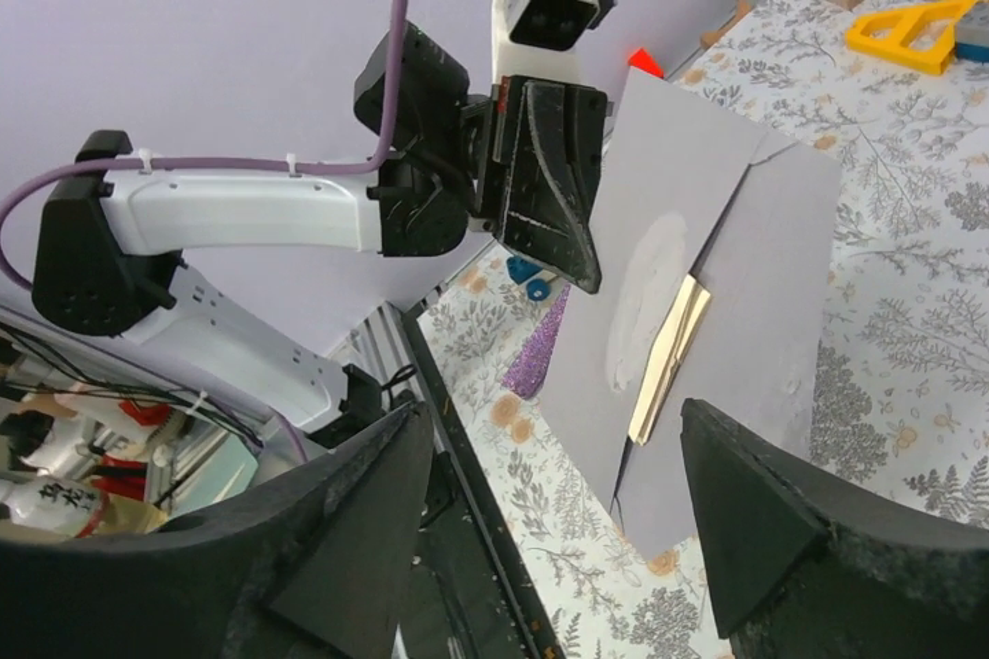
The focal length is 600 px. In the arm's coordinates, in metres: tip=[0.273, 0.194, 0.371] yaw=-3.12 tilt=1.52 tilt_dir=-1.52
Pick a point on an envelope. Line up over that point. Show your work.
Envelope: at (717, 192)
Where the gripper would land: (846, 636)
Offset right in the image ≈ 0.040 m (measured parallel to the ground, though from here the point appears left of the landing spot)
Offset up in the image ≈ 0.120 m
Image right, in the arm's axes = (cos(yaw), sin(yaw)) = (cos(-3.12), sin(-3.12)) = (-1.000, -0.022)
Image up, in the arm's axes = (-sin(yaw), cos(yaw)) = (0.022, -1.000)
Move = offset right × image right + offset up × image up = 0.040 × (-1.000, -0.022) + 0.120 × (0.022, -1.000) = (-0.037, -0.121) m
Target = tip + move = (0.273, 0.194) + (-0.037, -0.121) = (0.236, 0.073) m
Distance to move = √((-0.037)² + (-0.121)²) = 0.127 m
Lined up before the move (within 0.02 m)? 0.127 ≥ 0.02, so no
